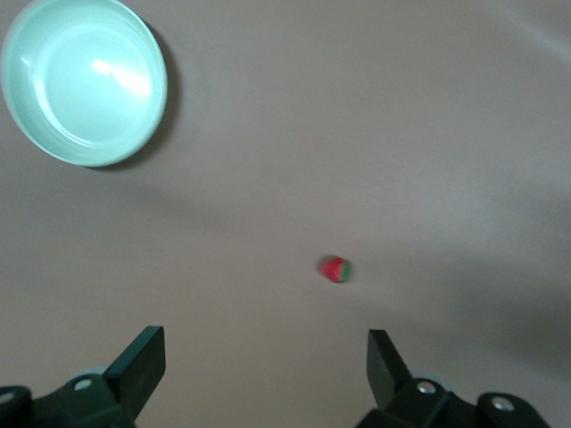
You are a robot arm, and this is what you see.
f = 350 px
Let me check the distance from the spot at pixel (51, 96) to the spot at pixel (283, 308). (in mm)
396 mm
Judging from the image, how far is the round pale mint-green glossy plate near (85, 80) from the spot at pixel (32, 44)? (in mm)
68 mm
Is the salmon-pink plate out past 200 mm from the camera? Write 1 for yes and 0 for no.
This image doesn't seem to have a salmon-pink plate in it.
